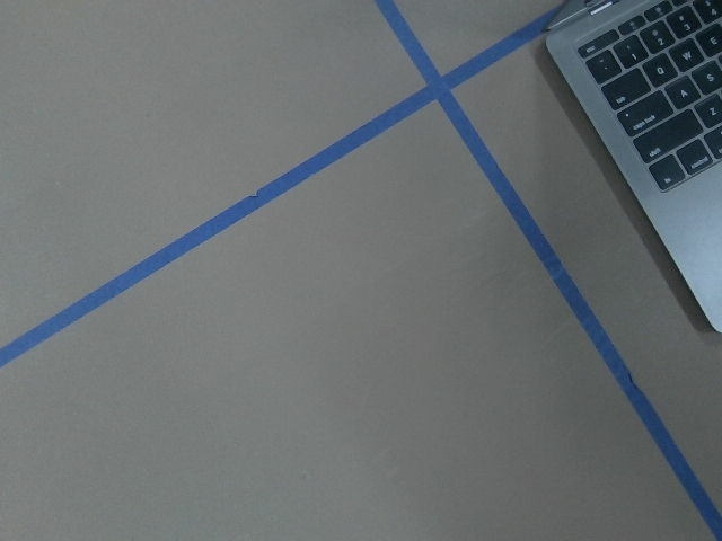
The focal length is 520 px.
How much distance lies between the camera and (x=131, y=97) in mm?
341

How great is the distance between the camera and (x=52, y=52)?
0.343 metres

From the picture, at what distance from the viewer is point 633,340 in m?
0.320

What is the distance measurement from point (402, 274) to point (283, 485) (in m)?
0.152

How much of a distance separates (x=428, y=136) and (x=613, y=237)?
0.428ft

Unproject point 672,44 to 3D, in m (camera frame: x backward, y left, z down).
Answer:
(-0.326, -0.195, -0.143)

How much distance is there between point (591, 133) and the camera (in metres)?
0.329

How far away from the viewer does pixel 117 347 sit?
13.16 inches

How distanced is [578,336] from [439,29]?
213 mm

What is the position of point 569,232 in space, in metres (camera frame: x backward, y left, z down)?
(-0.325, -0.129, -0.025)

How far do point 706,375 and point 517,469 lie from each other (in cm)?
12.9

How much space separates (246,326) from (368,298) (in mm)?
79

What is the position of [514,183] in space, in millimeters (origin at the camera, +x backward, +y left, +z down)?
(-330, -97, -56)

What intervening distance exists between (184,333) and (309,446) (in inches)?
4.22

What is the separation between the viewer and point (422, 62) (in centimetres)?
33.6

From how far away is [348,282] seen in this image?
33.2 cm

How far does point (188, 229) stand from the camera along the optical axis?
1.103 feet

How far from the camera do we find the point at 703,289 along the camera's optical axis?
0.320 meters
